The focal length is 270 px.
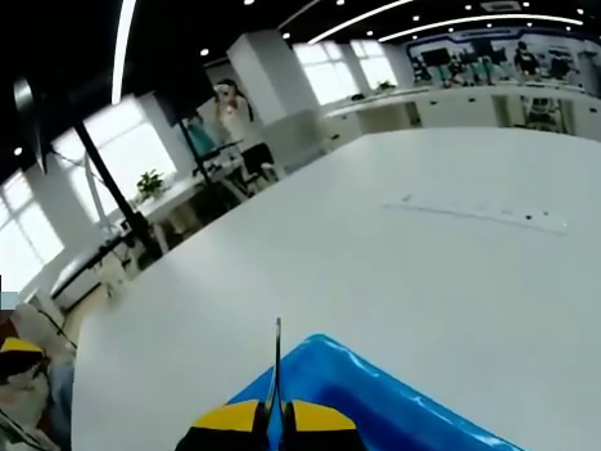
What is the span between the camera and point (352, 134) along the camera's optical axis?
3.011m

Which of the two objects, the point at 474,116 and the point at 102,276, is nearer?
the point at 102,276

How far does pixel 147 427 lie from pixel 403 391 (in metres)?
0.241

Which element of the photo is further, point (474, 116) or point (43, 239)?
point (43, 239)

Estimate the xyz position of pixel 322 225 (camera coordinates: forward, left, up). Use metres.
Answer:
(0.437, -0.036, 0.000)

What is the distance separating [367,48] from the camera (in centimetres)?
549.9

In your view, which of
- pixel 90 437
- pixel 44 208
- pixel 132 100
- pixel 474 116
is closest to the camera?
pixel 90 437

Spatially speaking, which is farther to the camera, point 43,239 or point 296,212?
point 43,239

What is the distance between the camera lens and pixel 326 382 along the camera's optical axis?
166 millimetres

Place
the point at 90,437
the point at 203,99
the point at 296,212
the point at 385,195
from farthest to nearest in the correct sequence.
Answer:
the point at 203,99
the point at 296,212
the point at 385,195
the point at 90,437

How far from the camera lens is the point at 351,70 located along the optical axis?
17.576 feet

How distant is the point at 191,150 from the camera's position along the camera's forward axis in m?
1.676

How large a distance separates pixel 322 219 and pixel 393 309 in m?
0.251

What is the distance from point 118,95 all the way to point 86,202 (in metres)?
1.693

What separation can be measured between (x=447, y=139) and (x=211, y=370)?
2.548 ft

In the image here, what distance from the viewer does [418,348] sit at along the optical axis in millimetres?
181

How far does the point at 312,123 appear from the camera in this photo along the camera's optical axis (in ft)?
7.134

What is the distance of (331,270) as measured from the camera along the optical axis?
318 millimetres

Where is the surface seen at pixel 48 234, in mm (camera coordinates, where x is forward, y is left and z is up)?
(2723, 3700, 65)

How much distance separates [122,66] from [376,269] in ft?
11.648

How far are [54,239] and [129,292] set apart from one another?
3950 mm

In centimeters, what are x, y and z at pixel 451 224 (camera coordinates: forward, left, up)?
(31.1, -19.4, 0.9)

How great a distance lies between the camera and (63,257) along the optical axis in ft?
9.486
